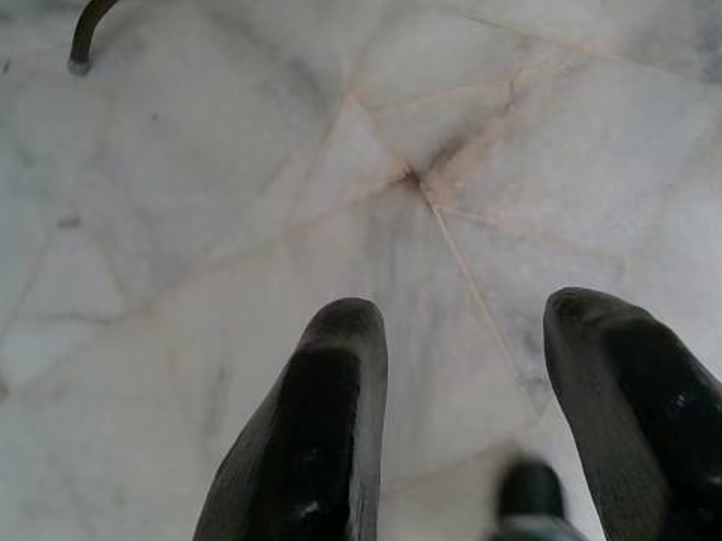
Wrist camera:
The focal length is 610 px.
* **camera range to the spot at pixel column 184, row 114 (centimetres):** 85
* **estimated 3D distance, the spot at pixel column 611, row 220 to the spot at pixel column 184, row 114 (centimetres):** 58
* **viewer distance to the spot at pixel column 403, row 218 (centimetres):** 72
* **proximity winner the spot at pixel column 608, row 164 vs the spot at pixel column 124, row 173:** spot at pixel column 608, row 164
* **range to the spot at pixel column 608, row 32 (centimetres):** 70
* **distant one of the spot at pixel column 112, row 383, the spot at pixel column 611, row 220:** spot at pixel column 112, row 383
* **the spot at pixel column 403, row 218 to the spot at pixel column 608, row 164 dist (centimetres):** 24
